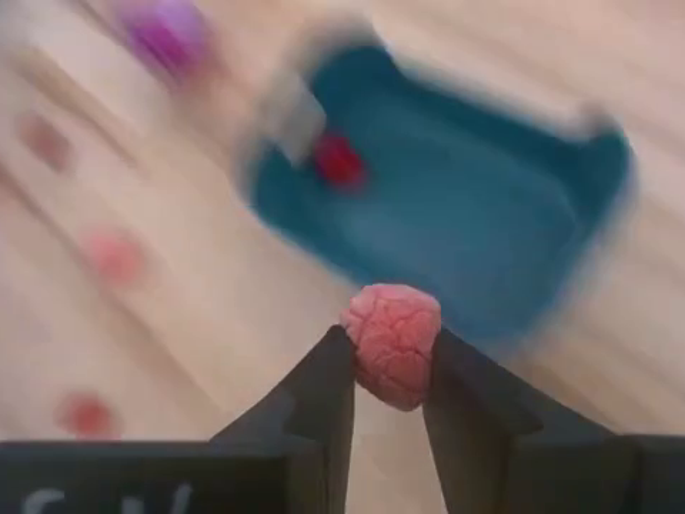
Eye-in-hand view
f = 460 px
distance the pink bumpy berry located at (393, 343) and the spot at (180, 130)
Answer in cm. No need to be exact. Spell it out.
twenty-nine centimetres

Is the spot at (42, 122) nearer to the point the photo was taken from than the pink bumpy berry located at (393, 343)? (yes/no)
no

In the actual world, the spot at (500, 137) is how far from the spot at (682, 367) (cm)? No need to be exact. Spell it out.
thirteen centimetres

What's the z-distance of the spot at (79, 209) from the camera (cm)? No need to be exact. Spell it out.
thirty-six centimetres

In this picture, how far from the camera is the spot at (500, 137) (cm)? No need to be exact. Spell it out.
twenty-three centimetres

